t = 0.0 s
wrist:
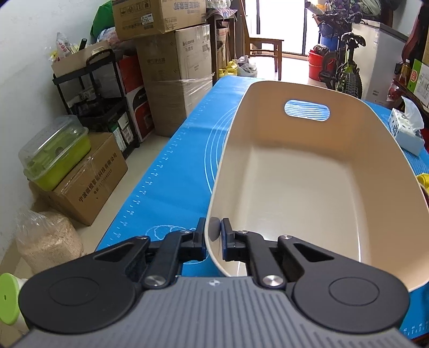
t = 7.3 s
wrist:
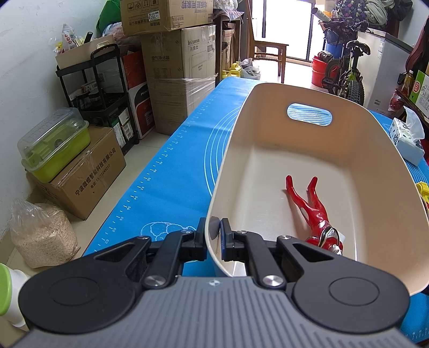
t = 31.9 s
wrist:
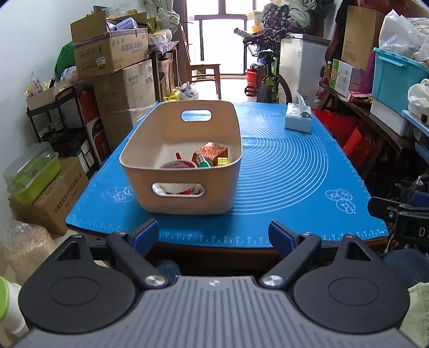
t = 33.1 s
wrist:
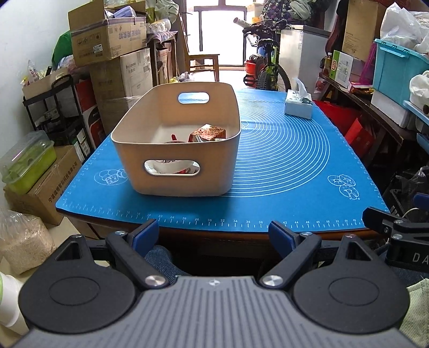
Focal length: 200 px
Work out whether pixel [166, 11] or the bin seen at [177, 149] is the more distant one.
Probably pixel [166, 11].
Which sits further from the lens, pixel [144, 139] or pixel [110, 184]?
I think pixel [144, 139].
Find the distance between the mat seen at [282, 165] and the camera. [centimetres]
That's 39.1 cm.
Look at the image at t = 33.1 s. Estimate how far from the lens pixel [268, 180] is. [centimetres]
The camera is 35.9 cm from pixel [268, 180].
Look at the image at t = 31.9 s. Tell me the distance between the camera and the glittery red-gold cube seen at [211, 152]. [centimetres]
Roughly 42.9 cm.
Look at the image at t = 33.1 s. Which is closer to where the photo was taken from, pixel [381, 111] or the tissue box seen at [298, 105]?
Pretty sure it's the tissue box seen at [298, 105].
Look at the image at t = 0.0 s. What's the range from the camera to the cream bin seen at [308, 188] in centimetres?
I'd say 27.1 cm.
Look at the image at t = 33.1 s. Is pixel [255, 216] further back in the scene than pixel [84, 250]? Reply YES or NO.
YES
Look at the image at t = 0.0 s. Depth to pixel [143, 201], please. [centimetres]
About 27.4 cm.
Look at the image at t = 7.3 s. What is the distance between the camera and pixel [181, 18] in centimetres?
It's roughly 64.5 cm from the lens.
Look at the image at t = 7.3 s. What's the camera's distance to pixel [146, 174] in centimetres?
Roughly 30.4 cm.
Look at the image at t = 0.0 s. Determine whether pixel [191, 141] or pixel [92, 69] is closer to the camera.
Pixel [191, 141] is in front.
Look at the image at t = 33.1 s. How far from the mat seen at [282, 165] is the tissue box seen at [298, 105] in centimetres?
About 27.6 cm apart.
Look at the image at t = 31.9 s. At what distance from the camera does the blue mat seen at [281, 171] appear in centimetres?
It's 43.9 cm away.
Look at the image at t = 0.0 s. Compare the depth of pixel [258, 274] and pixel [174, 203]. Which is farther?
Pixel [174, 203] is the more distant one.
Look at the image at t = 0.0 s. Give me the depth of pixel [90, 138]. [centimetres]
Roughly 79.9 cm from the viewpoint.
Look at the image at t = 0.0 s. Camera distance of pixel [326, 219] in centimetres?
It's 23.3 cm away.
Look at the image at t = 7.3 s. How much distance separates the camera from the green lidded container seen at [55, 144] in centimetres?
It's about 59.8 cm away.
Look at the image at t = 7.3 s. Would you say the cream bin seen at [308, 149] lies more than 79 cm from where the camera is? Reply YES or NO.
NO
